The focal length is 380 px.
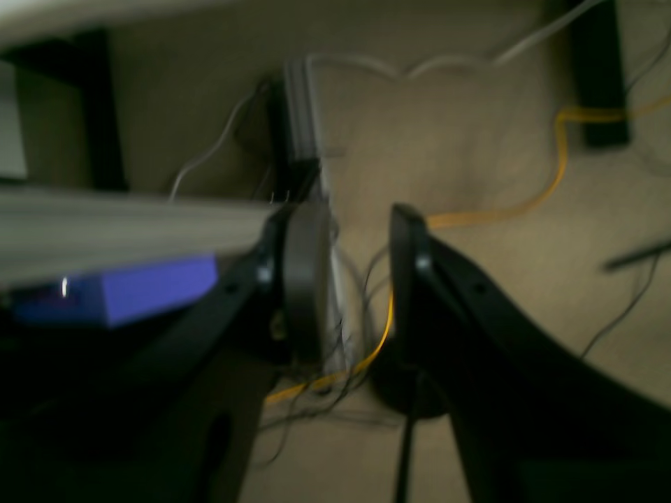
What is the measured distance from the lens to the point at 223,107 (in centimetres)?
91.0

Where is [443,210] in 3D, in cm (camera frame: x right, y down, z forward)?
(23.6, -8.9, 82.3)

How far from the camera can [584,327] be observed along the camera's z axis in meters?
0.768

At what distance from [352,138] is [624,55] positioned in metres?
0.556

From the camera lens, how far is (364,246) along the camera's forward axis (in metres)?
0.875

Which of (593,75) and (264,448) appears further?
(264,448)

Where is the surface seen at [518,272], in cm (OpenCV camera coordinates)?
(39.0, 4.4, 79.4)

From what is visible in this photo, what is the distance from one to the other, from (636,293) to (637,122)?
0.340 m

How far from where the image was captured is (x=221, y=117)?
0.915 m

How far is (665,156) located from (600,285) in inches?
10.93

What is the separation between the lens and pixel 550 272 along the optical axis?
777 millimetres

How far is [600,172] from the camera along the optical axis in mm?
737

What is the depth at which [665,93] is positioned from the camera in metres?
0.694

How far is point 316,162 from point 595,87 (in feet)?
1.891

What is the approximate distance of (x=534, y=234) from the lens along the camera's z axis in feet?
2.558
